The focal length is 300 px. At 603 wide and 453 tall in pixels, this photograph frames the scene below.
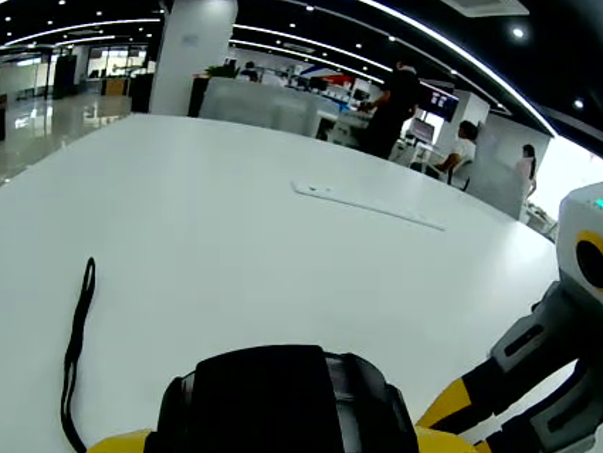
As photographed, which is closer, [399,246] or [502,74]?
[399,246]

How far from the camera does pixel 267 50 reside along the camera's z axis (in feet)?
18.422

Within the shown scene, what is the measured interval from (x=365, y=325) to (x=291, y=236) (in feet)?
0.414

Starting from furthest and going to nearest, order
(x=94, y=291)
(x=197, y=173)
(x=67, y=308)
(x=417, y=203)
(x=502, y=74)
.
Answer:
1. (x=502, y=74)
2. (x=417, y=203)
3. (x=197, y=173)
4. (x=94, y=291)
5. (x=67, y=308)

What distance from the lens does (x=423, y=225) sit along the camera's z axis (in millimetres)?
451

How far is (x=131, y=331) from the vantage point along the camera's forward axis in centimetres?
15.5

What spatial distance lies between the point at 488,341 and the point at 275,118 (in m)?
1.155

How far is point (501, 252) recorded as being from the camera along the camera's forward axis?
481mm

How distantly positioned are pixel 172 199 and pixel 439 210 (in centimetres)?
48.3

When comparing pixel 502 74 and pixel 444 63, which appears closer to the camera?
pixel 502 74

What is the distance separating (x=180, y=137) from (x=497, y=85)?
19.876 feet

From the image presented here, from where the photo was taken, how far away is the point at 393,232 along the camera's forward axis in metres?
0.388

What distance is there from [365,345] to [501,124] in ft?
23.262

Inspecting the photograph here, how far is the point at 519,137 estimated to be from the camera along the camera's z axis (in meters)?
4.890

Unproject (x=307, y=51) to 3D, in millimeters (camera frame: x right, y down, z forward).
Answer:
(137, -3747, 5615)

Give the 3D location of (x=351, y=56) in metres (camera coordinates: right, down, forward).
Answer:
(1.038, -3.683, 5.615)

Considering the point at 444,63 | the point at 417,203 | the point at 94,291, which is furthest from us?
the point at 444,63

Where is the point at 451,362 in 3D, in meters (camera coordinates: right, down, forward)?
(0.120, 0.101, 0.197)

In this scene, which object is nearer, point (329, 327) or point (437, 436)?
point (437, 436)

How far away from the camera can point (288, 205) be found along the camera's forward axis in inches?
14.64

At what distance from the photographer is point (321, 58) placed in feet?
18.414

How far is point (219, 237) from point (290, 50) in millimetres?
6521

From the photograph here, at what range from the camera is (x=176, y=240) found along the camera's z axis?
9.85 inches
